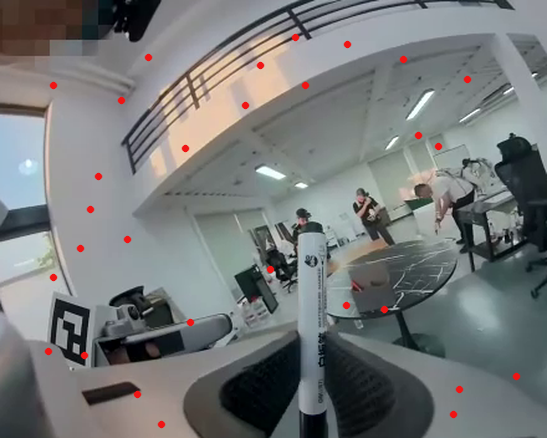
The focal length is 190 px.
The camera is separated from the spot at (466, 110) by 3.20 metres.
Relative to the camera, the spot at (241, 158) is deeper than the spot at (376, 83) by 1.23 metres.
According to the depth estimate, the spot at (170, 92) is 2.42 metres from the camera.
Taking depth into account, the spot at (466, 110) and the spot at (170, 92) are 6.94 metres apart.
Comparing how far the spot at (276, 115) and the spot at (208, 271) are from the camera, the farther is the spot at (208, 271).
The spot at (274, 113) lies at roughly 2.41 metres from the camera.
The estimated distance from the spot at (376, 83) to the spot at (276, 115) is 1.50 metres.
